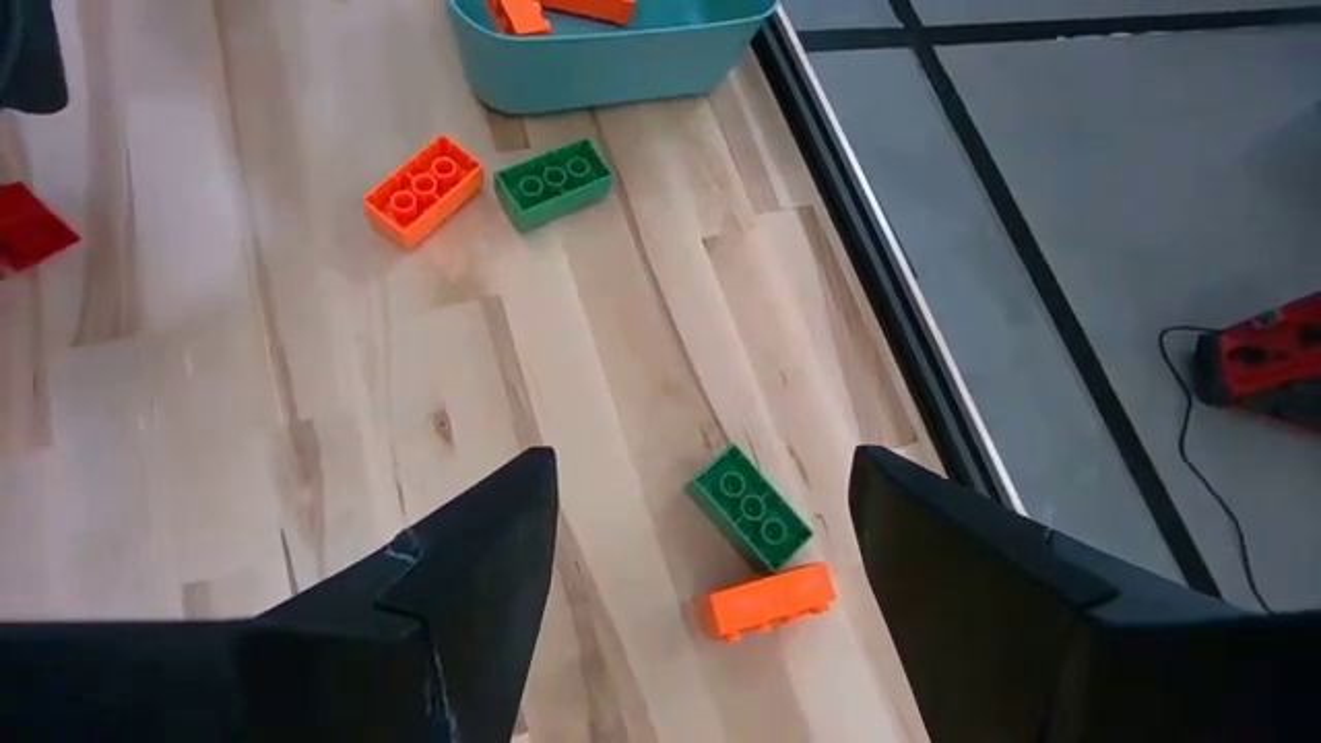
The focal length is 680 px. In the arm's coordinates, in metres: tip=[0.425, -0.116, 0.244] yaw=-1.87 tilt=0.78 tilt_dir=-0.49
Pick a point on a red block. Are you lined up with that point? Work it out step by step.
Red block: pixel (38, 236)
Spot straight below the gripper: (586, 598)
Offset right in the image ≈ -0.285 m
Offset up in the image ≈ 0.165 m
Image right, in the arm's axes = (cos(yaw), sin(yaw)) = (cos(-1.87), sin(-1.87)) = (-0.295, -0.956)
Image up, in the arm's axes = (-sin(yaw), cos(yaw)) = (0.956, -0.295)
Move = offset right * image right + offset up * image up = -0.285 * (-0.295, -0.956) + 0.165 * (0.956, -0.295) = (0.242, 0.224) m
Goal = tip + move = (0.425, -0.116) + (0.242, 0.224) = (0.667, 0.108) m
Distance to move = sqrt(0.242^2 + 0.224^2) = 0.330 m
Lined up (within 0.02 m)? 0.330 >= 0.02, so no
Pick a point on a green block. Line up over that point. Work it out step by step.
Green block: pixel (731, 492)
Spot straight below the gripper: (586, 598)
Offset right in the image ≈ 0.073 m
Offset up in the image ≈ 0.054 m
Image right, in the arm's axes = (cos(yaw), sin(yaw)) = (cos(-1.87), sin(-1.87)) = (-0.295, -0.956)
Image up, in the arm's axes = (-sin(yaw), cos(yaw)) = (0.956, -0.295)
Move = offset right * image right + offset up * image up = 0.073 * (-0.295, -0.956) + 0.054 * (0.956, -0.295) = (0.030, -0.086) m
Goal = tip + move = (0.425, -0.116) + (0.030, -0.086) = (0.455, -0.202) m
Distance to move = sqrt(0.030^2 + (-0.086)^2) = 0.091 m
Already lined up (within 0.02 m)? 0.091 >= 0.02, so no
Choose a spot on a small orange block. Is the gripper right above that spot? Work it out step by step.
Small orange block: pixel (424, 192)
Spot straight below the gripper: (586, 598)
Offset right in the image ≈ -0.103 m
Offset up in the image ≈ 0.211 m
Image right, in the arm's axes = (cos(yaw), sin(yaw)) = (cos(-1.87), sin(-1.87)) = (-0.295, -0.956)
Image up, in the arm's axes = (-sin(yaw), cos(yaw)) = (0.956, -0.295)
Move = offset right * image right + offset up * image up = -0.103 * (-0.295, -0.956) + 0.211 * (0.956, -0.295) = (0.232, 0.036) m
Goal = tip + move = (0.425, -0.116) + (0.232, 0.036) = (0.657, -0.080) m
Distance to move = sqrt(0.232^2 + 0.036^2) = 0.235 m
Lined up (within 0.02 m)? 0.235 >= 0.02, so no
